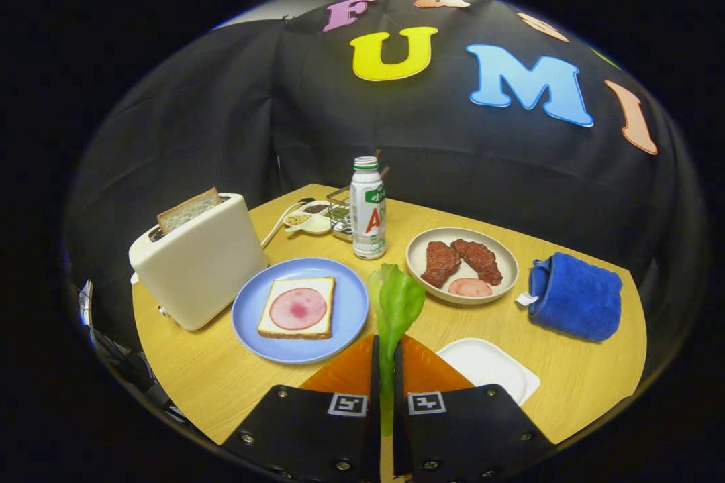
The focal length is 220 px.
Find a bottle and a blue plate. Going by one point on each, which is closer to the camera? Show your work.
Bottle: pixel (368, 208), depth ~ 35.2 cm
Blue plate: pixel (348, 316), depth ~ 27.4 cm
Comparison: 27.4 < 35.2
Closer to the camera: blue plate
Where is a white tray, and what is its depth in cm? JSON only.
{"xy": [490, 369], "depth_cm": 19.4}
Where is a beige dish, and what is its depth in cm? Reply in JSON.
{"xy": [416, 259], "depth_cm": 39.7}
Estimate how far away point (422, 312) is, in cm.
29.8
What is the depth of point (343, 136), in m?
0.661
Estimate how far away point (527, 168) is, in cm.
46.7
